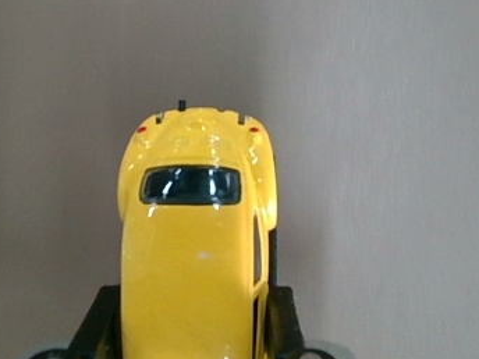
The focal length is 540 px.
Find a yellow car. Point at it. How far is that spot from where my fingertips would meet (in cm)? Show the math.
Where the fingertips would meet: at (194, 315), depth ≈ 16.4 cm
Yellow car: at (198, 181), depth ≈ 13.3 cm
Ahead = object depth − fingertip depth = 13.3 − 16.4 = -3.1 cm
Right of the fingertips ≈ 0.3 cm
Down from the fingertips ≈ -4.5 cm
Total distance = √(ahead² + right² + down²) = √((-3.1)² + 0.3² + (-4.5)²) = 5.5 cm
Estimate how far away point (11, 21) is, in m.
0.20
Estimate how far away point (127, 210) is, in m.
0.14
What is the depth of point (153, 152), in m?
0.14
